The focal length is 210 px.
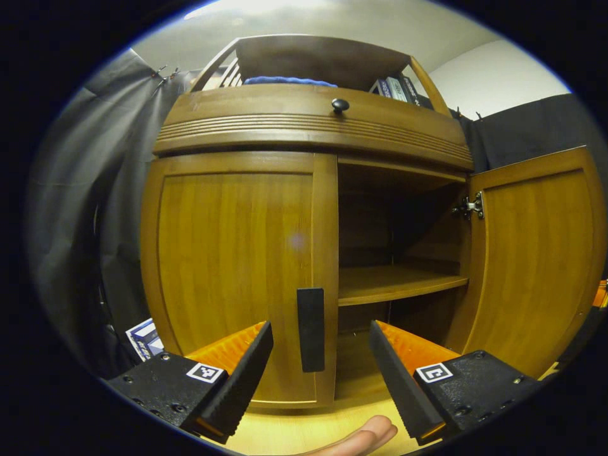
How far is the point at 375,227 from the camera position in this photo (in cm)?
60.7

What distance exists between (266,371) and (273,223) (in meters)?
0.25

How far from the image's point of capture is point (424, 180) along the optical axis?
1.026 ft

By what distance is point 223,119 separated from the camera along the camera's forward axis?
0.750 ft

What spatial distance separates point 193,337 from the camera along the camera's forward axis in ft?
0.70

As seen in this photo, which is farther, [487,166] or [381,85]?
[487,166]

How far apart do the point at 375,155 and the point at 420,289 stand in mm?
236

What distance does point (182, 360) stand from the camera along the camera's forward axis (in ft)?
0.22

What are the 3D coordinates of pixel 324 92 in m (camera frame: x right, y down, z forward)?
(0.026, -0.241, 0.248)

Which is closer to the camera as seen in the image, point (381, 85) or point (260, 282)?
point (260, 282)

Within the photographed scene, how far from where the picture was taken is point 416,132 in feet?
0.83

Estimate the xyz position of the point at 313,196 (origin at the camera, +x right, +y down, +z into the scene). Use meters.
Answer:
(0.011, -0.044, 0.240)

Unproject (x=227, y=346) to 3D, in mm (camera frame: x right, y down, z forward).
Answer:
(-50, 84, 101)

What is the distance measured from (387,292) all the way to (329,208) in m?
0.16

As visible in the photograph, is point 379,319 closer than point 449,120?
No

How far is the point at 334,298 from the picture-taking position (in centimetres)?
23.5

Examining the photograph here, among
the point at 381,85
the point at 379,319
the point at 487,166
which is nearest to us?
the point at 381,85

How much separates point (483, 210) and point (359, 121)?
0.26 meters

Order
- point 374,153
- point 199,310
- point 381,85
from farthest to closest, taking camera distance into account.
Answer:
point 381,85 > point 374,153 > point 199,310

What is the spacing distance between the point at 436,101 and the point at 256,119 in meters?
0.42

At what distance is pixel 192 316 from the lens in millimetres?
216

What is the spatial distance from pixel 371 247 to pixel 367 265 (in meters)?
0.06

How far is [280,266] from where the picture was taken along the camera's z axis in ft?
0.76
